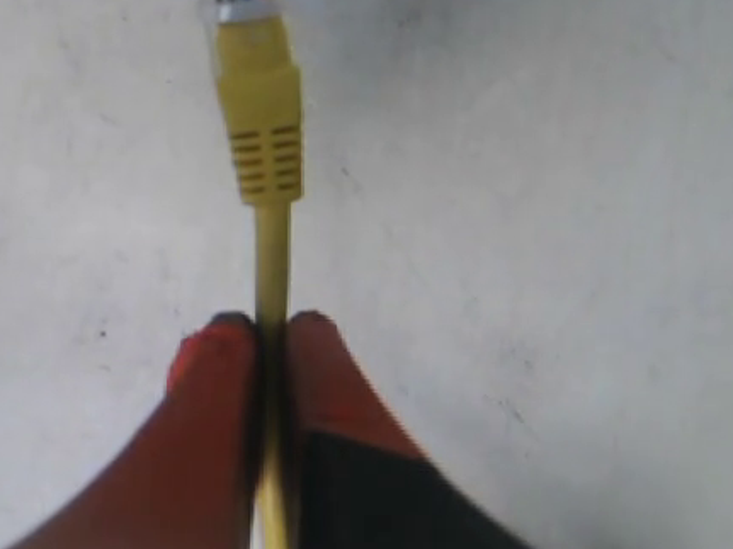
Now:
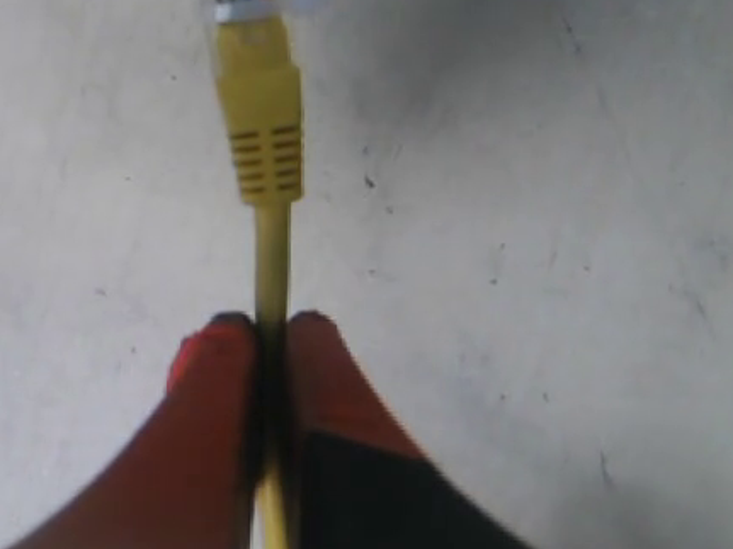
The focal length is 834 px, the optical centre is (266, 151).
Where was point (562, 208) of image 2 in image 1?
[364, 343]
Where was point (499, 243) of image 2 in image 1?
hidden
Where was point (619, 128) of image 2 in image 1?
[403, 260]
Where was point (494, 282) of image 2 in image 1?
hidden
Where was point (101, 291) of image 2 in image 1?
out of view
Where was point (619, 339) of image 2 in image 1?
[442, 458]
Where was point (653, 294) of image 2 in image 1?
[466, 412]
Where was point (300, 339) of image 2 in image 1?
on the gripper
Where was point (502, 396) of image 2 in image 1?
hidden
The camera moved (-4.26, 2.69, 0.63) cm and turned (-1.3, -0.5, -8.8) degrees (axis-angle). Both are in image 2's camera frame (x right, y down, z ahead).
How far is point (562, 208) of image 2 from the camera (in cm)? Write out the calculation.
Match in image 1: (364, 343)
Lens distortion: small
Without the rotation = (364, 343) rotated by (1.3, 0.5, 8.8) degrees = (342, 337)
Disparity in x = 342 − 562 = -220 px
Pixels from centre = 342 − 266 = 76 px
Depth = (focal length × move right − pixels from centre × move ahead) / disparity = (834 × (-4.26) − 76 × 0.63) / (-220) = (-3552.84 − 47.88) / (-220) = -3600.72 / (-220) = 16.4 cm
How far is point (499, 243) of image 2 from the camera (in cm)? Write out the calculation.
Match in image 1: hidden, so can't triangulate
Estimated depth ≈ 16.7 cm
